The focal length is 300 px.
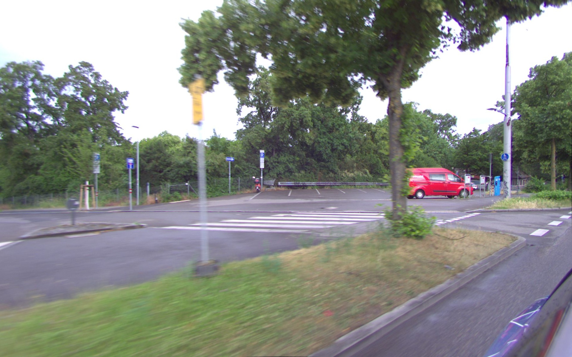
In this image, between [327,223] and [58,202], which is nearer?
[327,223]

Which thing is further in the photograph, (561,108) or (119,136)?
(119,136)

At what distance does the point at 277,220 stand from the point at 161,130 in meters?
71.7

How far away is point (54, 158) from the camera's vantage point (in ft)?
104

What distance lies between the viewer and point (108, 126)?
32.5 m

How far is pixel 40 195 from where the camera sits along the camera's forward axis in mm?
33529

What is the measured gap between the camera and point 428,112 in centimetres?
7126

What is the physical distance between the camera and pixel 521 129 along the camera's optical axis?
66.1 ft

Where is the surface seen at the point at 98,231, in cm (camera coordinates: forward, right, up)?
(916, -570, -167)

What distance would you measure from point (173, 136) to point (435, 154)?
61775mm

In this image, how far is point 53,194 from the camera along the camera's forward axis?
32.6 m

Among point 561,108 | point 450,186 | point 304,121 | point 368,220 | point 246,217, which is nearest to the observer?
point 368,220

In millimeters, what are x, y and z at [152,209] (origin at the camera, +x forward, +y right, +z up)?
(17602, -7734, -1961)

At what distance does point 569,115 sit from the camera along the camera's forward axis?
57.9ft

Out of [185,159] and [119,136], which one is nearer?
[185,159]

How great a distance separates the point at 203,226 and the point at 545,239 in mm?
9553

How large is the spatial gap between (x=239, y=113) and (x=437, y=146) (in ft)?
121

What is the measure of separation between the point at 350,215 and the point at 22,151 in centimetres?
3863

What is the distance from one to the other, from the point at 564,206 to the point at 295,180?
19.6 m

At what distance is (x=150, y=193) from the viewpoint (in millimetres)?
25609

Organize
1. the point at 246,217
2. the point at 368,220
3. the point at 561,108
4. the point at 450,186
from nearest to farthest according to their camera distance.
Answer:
the point at 368,220 → the point at 246,217 → the point at 561,108 → the point at 450,186

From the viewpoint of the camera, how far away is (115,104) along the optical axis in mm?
34353

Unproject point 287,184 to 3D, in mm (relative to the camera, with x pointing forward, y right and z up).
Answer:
(29255, 570, -946)
